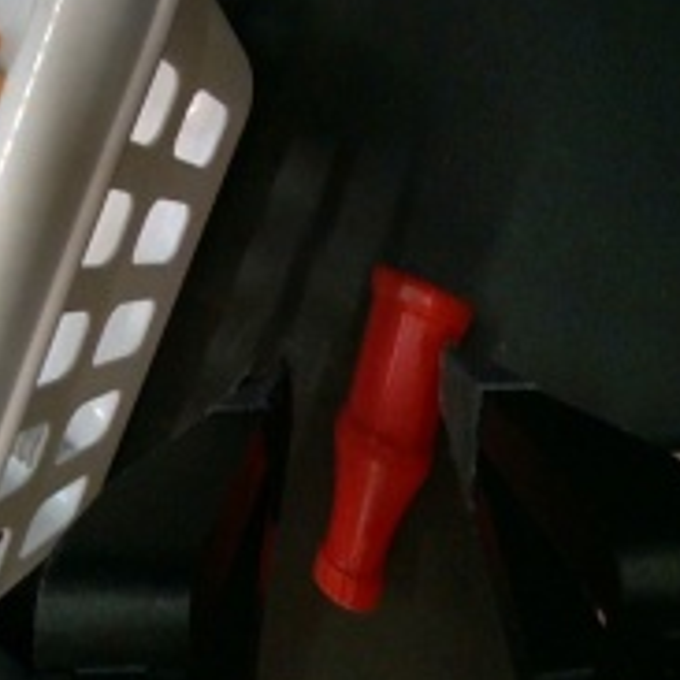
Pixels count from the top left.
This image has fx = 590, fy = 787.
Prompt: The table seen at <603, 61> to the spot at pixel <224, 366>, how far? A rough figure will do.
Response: 14 centimetres

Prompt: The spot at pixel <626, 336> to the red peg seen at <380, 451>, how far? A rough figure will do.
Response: 7 centimetres

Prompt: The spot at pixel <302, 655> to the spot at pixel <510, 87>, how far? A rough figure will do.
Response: 15 centimetres

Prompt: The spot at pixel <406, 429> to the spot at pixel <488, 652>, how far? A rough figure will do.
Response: 6 centimetres

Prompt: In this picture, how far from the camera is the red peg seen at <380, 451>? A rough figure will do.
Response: 16 centimetres

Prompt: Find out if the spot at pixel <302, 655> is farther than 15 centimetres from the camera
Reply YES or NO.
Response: YES

